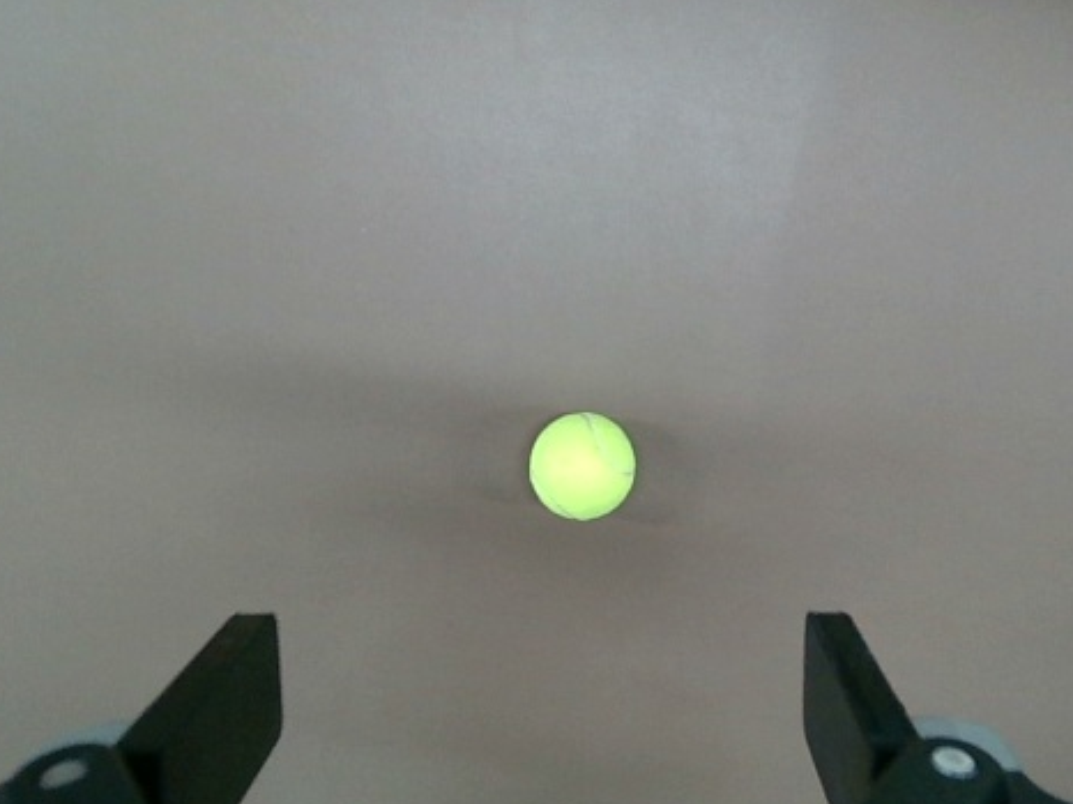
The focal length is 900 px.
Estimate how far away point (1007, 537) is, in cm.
60.5
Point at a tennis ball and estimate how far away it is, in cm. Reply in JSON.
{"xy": [581, 466], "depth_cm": 53.9}
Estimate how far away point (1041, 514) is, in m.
0.605
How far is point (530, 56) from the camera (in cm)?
57.0
